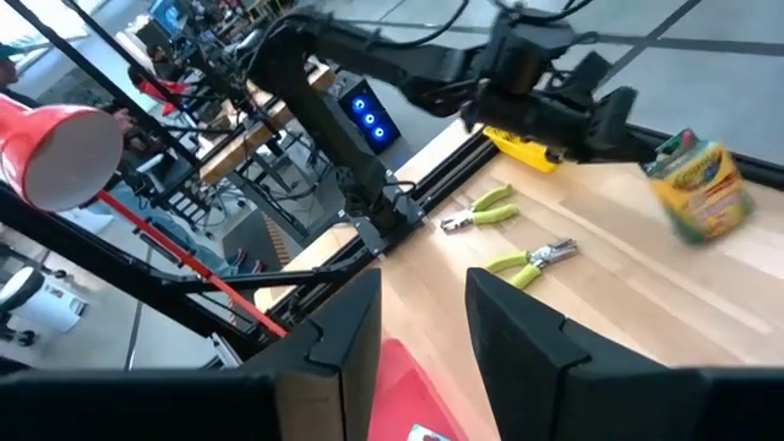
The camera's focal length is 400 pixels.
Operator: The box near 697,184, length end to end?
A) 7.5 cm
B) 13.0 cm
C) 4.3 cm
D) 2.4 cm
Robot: B
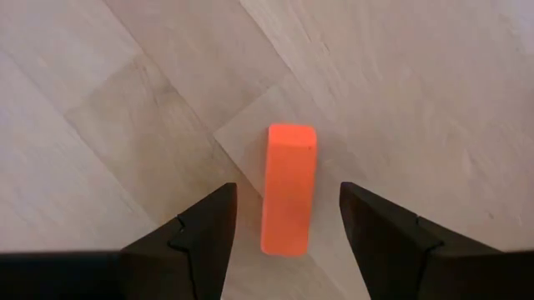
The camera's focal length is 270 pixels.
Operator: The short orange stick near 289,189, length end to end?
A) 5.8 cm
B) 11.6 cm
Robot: A
